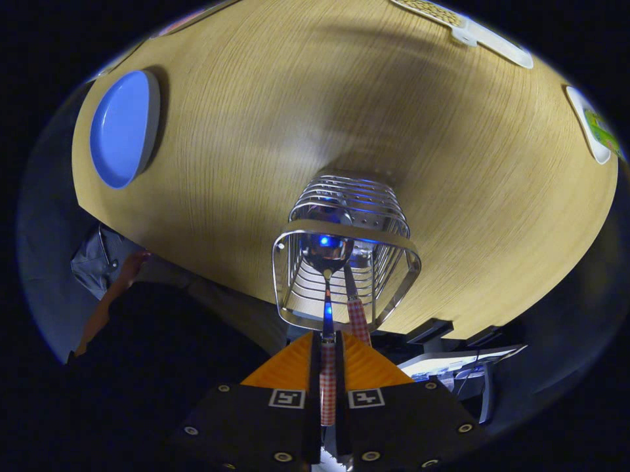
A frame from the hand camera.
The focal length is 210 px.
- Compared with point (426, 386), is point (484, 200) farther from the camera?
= yes
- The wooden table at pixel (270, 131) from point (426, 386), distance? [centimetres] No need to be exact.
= 21
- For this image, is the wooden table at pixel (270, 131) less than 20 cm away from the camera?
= yes
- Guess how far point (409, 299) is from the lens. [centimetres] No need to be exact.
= 25
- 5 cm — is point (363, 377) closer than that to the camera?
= no
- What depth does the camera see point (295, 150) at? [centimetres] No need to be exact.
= 17
